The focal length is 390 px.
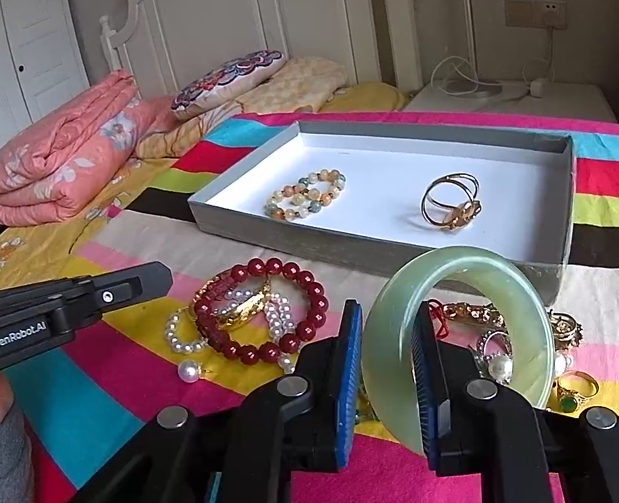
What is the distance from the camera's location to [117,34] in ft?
4.95

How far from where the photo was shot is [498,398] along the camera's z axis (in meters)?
0.07

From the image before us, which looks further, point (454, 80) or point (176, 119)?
point (176, 119)

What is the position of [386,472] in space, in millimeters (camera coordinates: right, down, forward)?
(28, 96, 146)

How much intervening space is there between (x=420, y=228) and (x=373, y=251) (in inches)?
2.25

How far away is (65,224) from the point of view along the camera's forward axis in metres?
0.92

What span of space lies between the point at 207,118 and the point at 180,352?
2.862 ft

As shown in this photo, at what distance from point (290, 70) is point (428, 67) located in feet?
1.36

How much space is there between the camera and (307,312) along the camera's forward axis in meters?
0.23

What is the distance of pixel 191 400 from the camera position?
20.3 centimetres

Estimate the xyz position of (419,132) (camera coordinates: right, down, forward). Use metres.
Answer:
(0.102, -0.112, 0.342)

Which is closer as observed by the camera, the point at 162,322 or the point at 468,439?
the point at 468,439

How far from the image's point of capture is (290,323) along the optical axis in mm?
226

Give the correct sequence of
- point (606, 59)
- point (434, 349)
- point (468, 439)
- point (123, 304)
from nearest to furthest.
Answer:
1. point (468, 439)
2. point (434, 349)
3. point (123, 304)
4. point (606, 59)

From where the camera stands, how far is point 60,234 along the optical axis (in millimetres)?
887

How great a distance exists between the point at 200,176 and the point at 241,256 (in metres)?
0.19

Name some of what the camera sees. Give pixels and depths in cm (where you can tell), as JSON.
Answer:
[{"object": "pastel bead bracelet", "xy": [308, 193]}, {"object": "pale green bangle", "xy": [462, 338]}, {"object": "green stone", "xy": [568, 403], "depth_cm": 13.3}, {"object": "grey tray", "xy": [371, 253], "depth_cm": 23.1}, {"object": "gold wire ring", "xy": [450, 203]}]

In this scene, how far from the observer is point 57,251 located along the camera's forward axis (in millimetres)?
816
